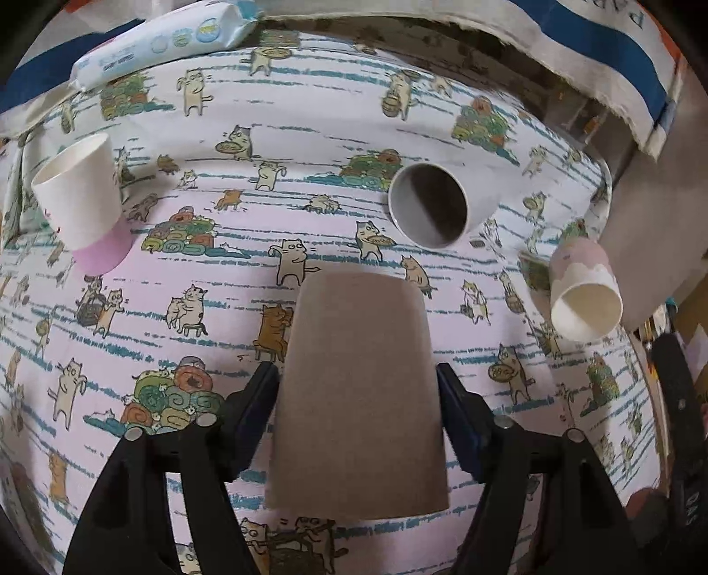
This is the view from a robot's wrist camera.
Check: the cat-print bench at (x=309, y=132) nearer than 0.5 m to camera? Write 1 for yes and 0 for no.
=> 1
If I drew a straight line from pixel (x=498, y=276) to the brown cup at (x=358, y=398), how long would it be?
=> 0.219 m
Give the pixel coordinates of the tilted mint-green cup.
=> Not in frame
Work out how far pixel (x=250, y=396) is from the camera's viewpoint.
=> 0.085 m
